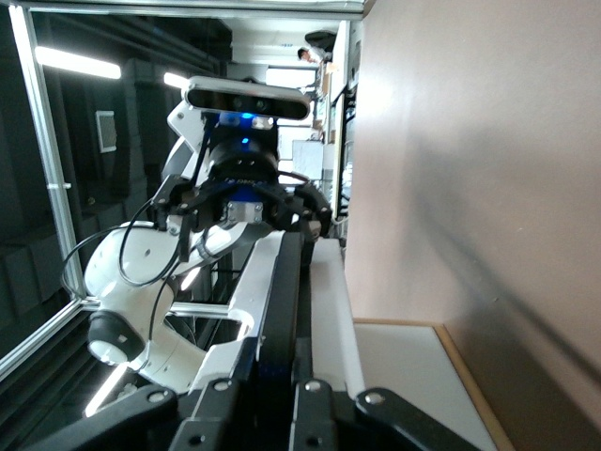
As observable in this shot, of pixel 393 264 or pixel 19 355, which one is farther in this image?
pixel 19 355

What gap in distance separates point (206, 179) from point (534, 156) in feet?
0.884

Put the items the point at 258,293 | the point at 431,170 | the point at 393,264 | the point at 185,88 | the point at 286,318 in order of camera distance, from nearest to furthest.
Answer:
the point at 286,318, the point at 258,293, the point at 185,88, the point at 431,170, the point at 393,264

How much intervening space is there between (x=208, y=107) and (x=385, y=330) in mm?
302

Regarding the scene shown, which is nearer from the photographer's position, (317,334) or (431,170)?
(317,334)

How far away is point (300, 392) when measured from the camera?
115 millimetres

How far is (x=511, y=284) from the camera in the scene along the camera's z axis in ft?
0.931

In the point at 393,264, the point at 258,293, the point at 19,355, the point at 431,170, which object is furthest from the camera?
the point at 19,355

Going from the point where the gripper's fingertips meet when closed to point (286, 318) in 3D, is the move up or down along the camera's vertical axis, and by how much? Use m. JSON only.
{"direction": "up", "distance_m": 0.021}

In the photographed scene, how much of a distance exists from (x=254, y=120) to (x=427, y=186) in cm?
27.6

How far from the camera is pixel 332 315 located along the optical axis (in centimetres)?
20.3

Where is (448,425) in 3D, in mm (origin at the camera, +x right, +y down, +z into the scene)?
(116, 158, 288)

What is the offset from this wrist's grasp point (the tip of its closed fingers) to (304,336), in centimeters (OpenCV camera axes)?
(1.2, -0.4, 2.1)

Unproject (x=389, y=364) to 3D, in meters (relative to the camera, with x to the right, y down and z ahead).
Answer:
(0.085, 0.135, 0.356)

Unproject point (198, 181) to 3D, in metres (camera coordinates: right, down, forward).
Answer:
(-0.105, -0.046, 0.368)

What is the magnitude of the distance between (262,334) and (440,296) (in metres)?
0.344

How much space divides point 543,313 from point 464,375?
0.132m

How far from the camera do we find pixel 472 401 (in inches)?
12.73

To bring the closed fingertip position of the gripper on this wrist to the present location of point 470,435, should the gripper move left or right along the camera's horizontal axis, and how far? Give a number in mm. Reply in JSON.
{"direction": "right", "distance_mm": 142}

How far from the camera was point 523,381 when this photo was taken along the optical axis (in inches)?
10.52

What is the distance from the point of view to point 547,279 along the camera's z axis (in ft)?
0.793

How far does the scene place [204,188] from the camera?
0.326m

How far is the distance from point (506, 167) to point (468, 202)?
0.242 feet

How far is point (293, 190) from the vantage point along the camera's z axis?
33.7cm

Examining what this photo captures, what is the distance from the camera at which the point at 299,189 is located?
0.333 meters

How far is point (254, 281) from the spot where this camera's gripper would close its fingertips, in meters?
0.095

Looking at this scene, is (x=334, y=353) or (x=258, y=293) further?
(x=258, y=293)
